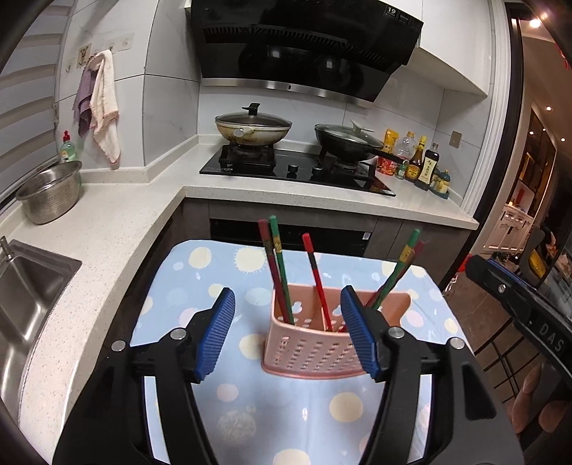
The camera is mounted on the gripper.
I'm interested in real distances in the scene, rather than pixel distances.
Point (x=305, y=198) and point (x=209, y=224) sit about 33.3 cm from each other.
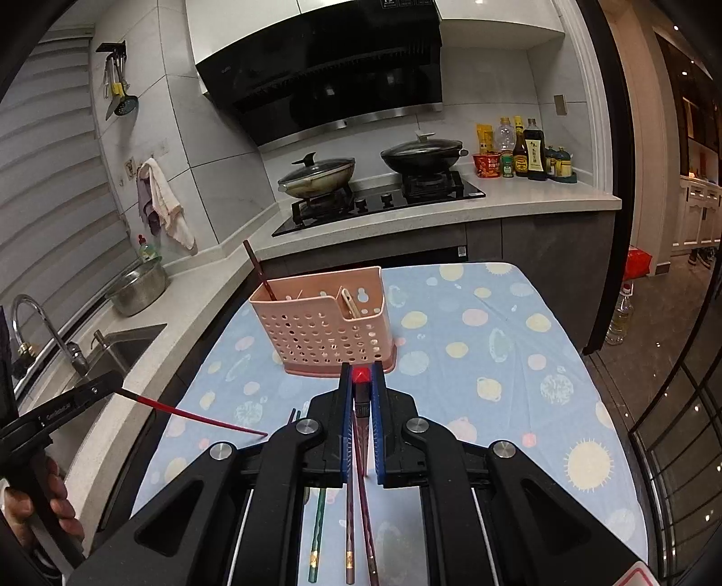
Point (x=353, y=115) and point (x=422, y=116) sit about 32.4 cm from each other.
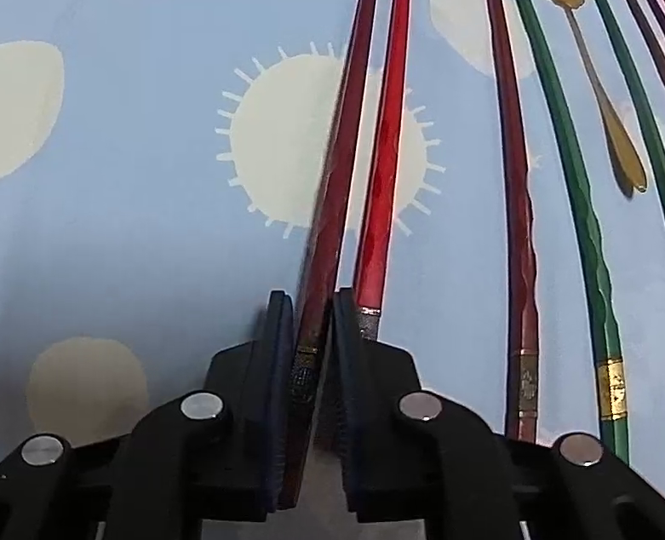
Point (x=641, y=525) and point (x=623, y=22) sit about 23.8 cm from each other.
